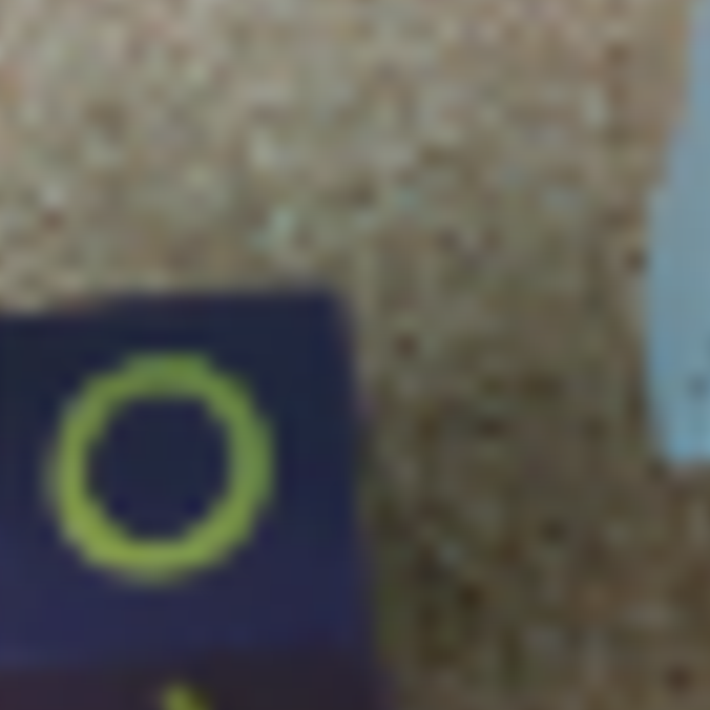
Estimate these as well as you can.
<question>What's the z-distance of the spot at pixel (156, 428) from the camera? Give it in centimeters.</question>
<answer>19.0 cm</answer>
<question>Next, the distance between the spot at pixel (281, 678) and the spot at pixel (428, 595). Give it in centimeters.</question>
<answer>3.5 cm</answer>
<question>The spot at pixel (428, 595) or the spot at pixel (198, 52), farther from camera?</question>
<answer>the spot at pixel (198, 52)</answer>
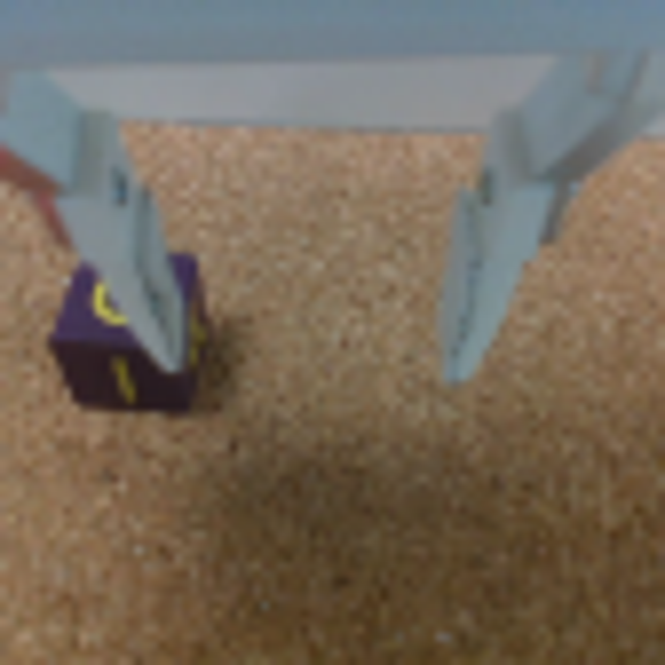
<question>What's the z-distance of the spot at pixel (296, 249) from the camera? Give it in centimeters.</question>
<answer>29.4 cm</answer>
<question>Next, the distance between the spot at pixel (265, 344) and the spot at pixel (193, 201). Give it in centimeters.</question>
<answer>7.2 cm</answer>
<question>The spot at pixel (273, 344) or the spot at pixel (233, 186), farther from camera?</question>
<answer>the spot at pixel (233, 186)</answer>
